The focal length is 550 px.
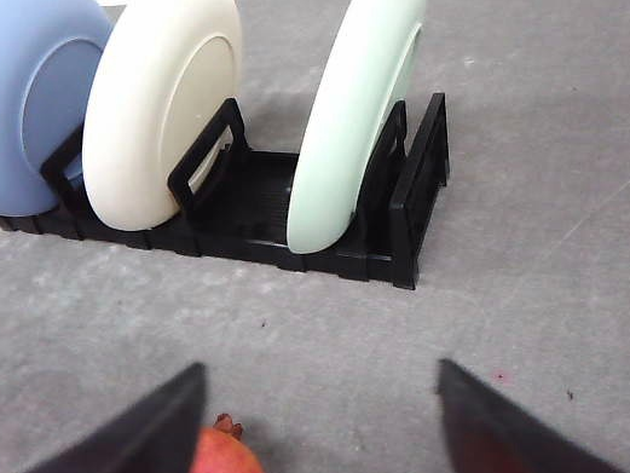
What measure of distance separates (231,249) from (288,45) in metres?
0.325

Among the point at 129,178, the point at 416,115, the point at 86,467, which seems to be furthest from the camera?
the point at 416,115

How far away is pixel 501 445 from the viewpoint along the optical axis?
8.8cm

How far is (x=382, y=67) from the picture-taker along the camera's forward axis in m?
0.276

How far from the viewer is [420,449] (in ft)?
0.970

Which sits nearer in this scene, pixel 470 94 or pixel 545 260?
pixel 545 260

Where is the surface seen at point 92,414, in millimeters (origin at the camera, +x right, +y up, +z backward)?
(-145, -116, -356)

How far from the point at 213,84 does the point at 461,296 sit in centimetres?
23.6

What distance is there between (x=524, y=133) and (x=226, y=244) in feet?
0.846

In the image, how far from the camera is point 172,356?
375mm

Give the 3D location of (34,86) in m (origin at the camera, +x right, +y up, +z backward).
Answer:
(-0.200, 0.107, -0.396)

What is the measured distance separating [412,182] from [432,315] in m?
0.088

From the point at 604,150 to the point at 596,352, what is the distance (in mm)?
180

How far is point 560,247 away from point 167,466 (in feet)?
1.081

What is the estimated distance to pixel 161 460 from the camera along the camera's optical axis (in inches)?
3.78

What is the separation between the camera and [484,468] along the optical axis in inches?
3.77

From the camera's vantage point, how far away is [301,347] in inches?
14.06

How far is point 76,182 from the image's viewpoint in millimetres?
476

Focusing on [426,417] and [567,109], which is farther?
[567,109]

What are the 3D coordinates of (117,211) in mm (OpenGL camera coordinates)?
(-135, 17, -376)

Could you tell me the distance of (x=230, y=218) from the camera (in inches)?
17.80

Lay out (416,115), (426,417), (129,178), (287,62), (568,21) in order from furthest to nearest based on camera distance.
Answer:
(287,62) > (568,21) > (416,115) > (129,178) > (426,417)

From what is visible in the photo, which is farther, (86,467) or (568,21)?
(568,21)
